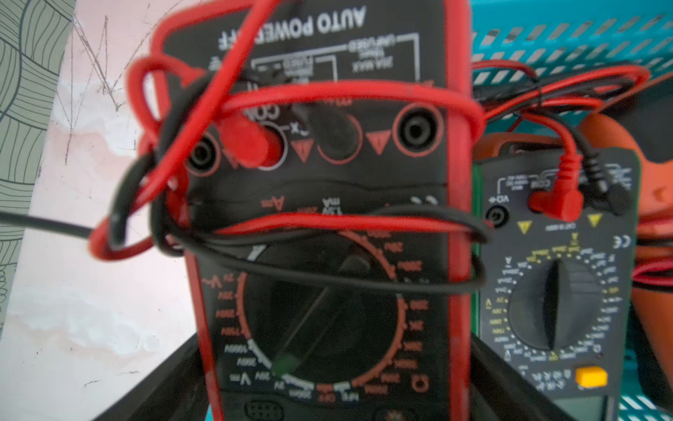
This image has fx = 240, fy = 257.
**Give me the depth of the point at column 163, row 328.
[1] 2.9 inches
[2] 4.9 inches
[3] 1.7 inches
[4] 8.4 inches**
4

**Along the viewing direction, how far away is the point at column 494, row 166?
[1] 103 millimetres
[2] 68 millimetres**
1

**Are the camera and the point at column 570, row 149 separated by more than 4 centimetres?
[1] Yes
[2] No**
1

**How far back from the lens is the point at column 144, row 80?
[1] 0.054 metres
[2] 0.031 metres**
1

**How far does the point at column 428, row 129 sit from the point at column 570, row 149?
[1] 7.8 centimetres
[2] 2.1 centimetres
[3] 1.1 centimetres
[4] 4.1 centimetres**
1

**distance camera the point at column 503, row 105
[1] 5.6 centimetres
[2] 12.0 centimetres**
2

